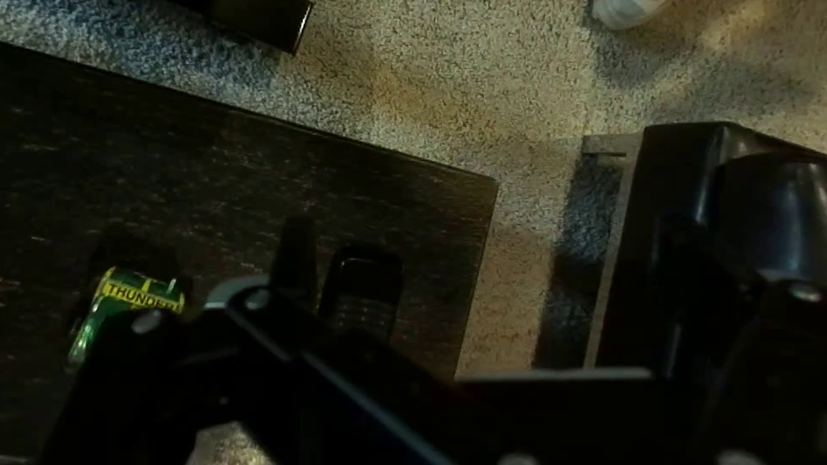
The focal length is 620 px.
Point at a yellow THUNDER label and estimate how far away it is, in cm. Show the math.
Location: (116, 292)
Opposite edges: (102, 288), (181, 310)
Span in pixels = √((181 − 102)² + (310 − 288)²) = 82 px
True span ≈ 5.3 cm
Depth = focal length × true span / span in pixels = 620 × 5.3 / 82 = 40.1 cm
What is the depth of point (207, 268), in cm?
45.1
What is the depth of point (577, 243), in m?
1.012
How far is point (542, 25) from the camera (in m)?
0.991
